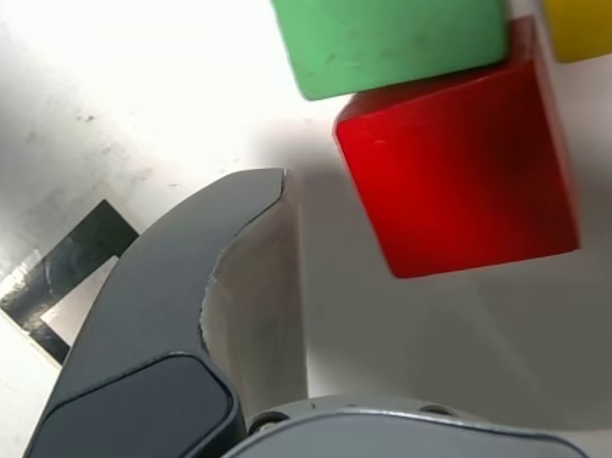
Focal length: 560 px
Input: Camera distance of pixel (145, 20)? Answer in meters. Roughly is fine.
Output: roughly 0.16 m
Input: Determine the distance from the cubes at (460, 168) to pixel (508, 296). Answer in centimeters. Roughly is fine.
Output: roughly 8 cm
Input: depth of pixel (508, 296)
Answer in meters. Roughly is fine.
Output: roughly 0.17 m
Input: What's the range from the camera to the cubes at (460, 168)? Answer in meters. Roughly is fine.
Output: roughly 0.11 m
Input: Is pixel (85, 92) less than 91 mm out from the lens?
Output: nope
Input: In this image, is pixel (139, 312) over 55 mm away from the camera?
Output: yep
